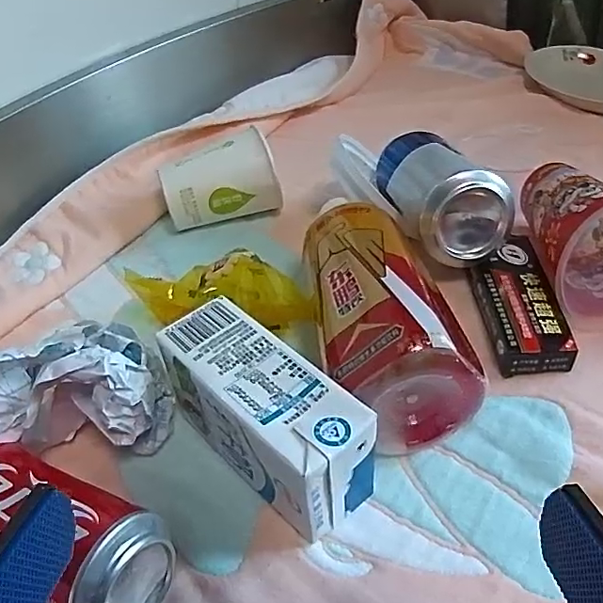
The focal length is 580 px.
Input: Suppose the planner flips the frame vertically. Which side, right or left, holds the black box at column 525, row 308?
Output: Right.
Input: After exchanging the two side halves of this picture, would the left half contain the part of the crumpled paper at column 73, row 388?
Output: No.
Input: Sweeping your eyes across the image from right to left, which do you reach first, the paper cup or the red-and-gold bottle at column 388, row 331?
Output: The red-and-gold bottle.
